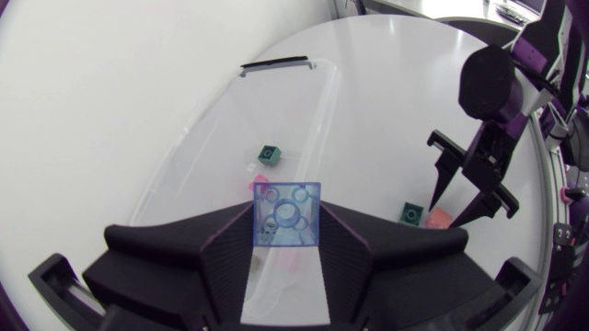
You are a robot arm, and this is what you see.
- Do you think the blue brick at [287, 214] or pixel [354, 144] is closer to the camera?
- Going with the blue brick at [287, 214].
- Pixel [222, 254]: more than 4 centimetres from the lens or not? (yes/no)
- Yes.
